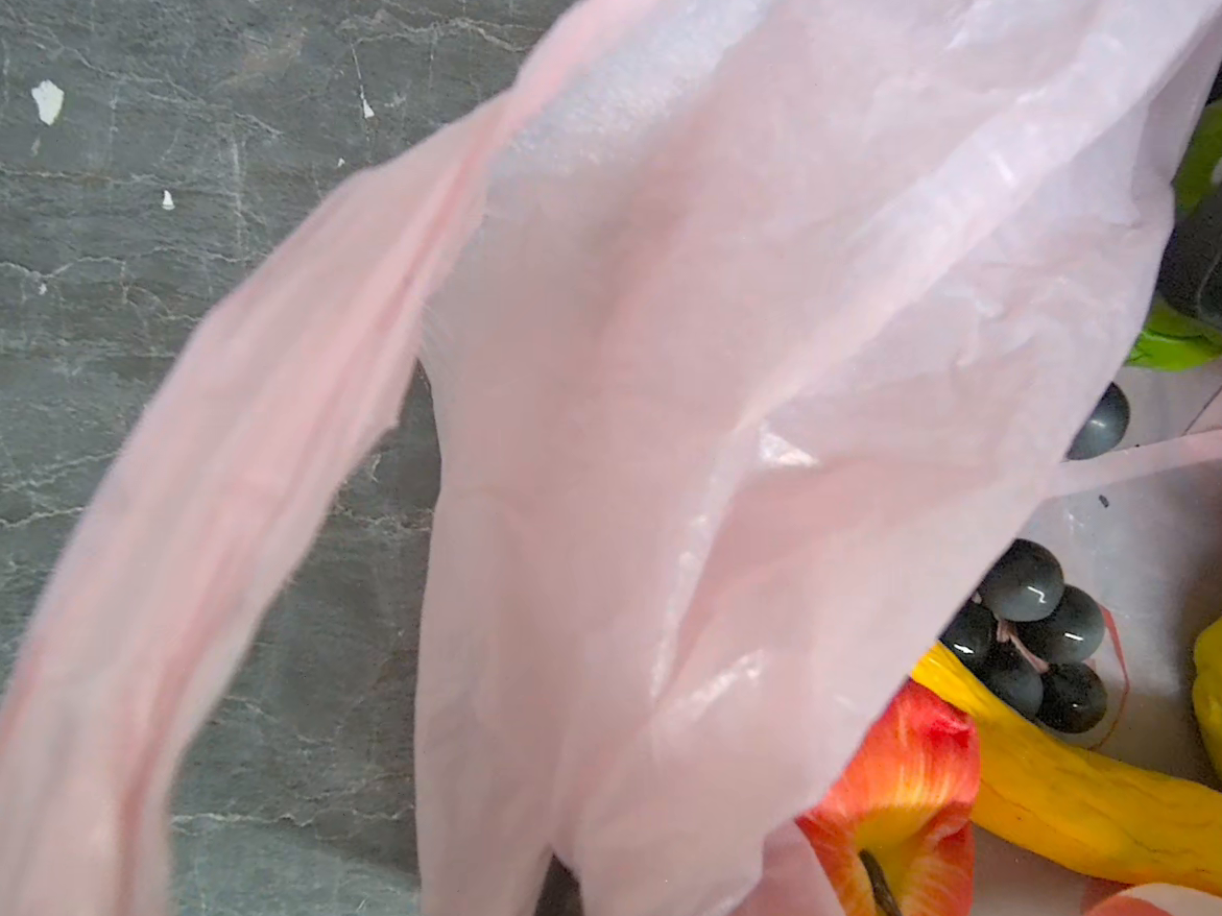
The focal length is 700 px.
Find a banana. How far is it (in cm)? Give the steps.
Pixel: (1119, 822)
Opposite edges: (1060, 862), (1112, 759)
Apparent size = √((1112 − 1060)² + (862 − 759)²) = 115 px
Actual size ≈ 2.7 cm
Distance = focal length × actual size / apparent size = 700 × 2.7 / 115 = 16.4 cm
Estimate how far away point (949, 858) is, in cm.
15.4
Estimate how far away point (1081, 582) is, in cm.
21.0
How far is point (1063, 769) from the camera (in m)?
0.171
